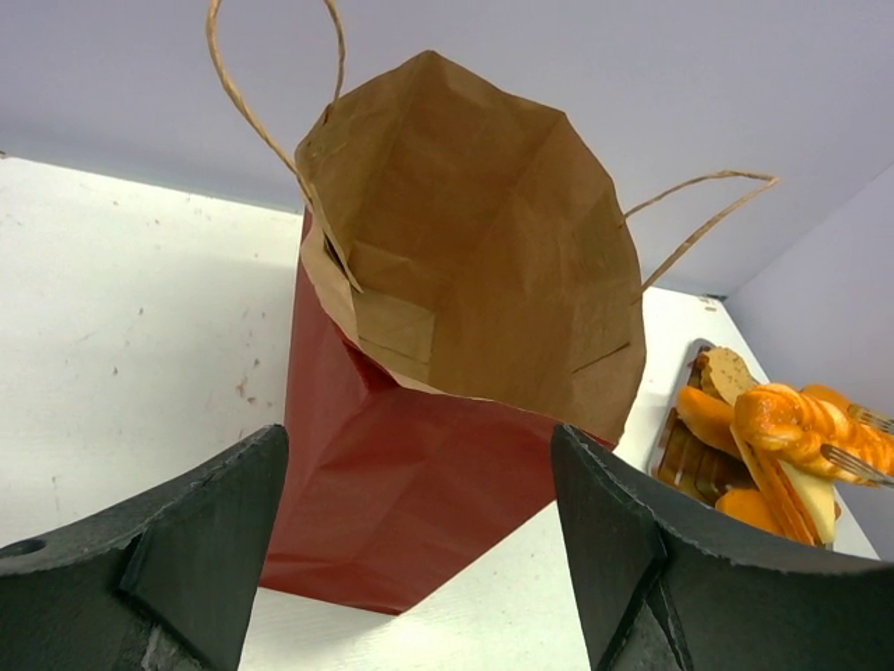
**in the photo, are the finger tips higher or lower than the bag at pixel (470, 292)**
lower

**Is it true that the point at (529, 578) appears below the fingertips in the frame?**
yes

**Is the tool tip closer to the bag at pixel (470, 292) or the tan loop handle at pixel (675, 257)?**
the tan loop handle

